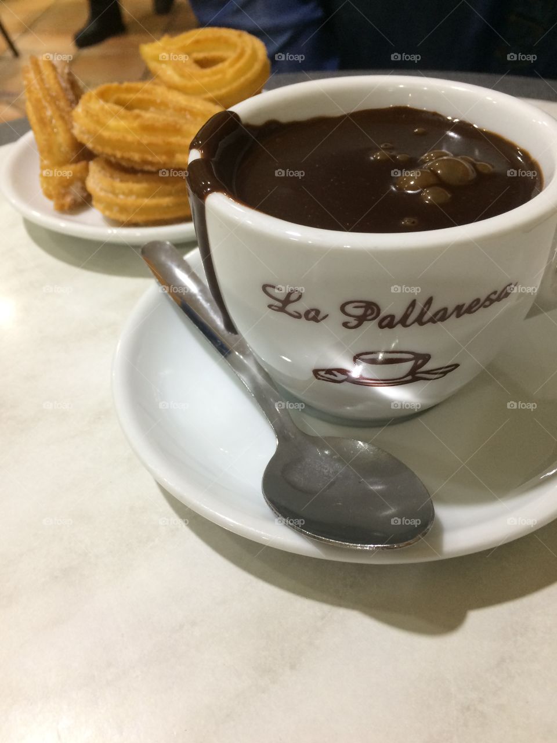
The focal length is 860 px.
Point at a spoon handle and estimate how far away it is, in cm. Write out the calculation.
Pixel: (217, 331)
Endpoints: (150, 243), (296, 435)
Span in the image = √((296 - 150)² + (435 - 243)²) = 241 px
Physical span ≈ 6.8 cm
Distance = focal length · physical span / span in the image = 860 · 6.8 / 241 = 24.3 cm
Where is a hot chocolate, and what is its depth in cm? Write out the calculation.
Pixel: (366, 169)
Endpoints: (194, 162), (541, 177)
Span in the image = √((541 - 194)² + (177 - 162)²) = 347 px
Physical span ≈ 8.7 cm
Distance = focal length · physical span / span in the image = 860 · 8.7 / 347 = 21.6 cm
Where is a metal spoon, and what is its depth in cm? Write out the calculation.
Pixel: (299, 459)
Endpoints: (141, 249), (395, 546)
Span in the image = √((395 - 141)² + (546 - 249)²) = 391 px
Physical span ≈ 9.1 cm
Distance = focal length · physical span / span in the image = 860 · 9.1 / 391 = 20.0 cm
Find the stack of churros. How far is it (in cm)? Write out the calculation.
Pixel: (137, 124)
Endpoints: (42, 182), (264, 48)
Span in the image = √((264 - 42)² + (182 - 48)²) = 259 px
Physical span ≈ 10.3 cm
Distance = focal length · physical span / span in the image = 860 · 10.3 / 259 = 34.2 cm
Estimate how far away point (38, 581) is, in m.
0.204
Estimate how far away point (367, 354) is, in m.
0.199
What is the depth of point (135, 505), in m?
0.218
